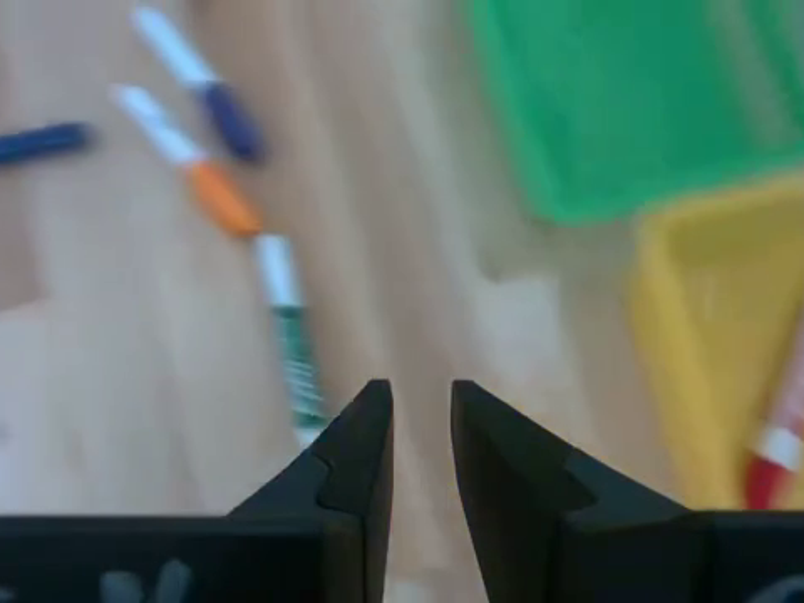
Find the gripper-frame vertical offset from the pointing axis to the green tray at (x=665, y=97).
Up 5.7 cm.

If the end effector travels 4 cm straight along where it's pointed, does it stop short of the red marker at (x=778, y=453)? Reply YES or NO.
YES.

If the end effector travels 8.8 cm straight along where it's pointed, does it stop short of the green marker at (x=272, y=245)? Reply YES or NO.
YES.

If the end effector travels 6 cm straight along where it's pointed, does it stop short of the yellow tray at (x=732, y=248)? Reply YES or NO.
YES.

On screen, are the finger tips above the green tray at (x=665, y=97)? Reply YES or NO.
NO.

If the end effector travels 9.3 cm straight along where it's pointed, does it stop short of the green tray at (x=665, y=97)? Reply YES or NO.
YES.

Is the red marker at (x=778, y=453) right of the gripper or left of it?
Right.

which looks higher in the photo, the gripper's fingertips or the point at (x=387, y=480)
The gripper's fingertips.

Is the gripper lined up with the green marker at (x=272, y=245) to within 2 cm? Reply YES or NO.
NO.

